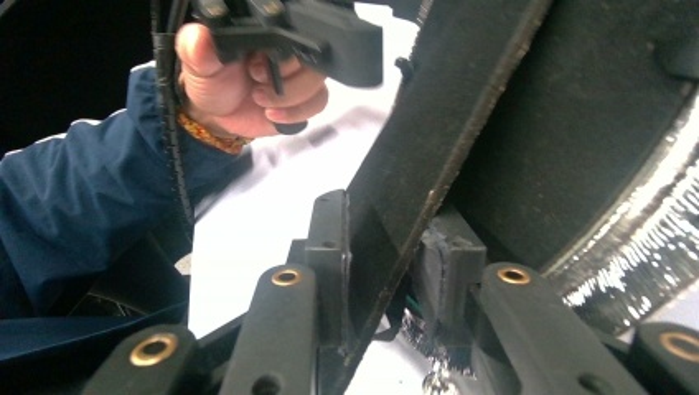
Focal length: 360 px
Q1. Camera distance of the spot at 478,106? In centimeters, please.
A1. 7.7 cm

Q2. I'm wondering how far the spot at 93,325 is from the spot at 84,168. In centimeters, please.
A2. 13.1 cm

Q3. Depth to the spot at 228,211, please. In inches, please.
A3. 11.4 in

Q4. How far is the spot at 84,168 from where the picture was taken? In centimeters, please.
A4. 29.0 cm

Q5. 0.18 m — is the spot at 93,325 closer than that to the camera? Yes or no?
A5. No

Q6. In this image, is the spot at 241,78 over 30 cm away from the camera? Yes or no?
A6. No

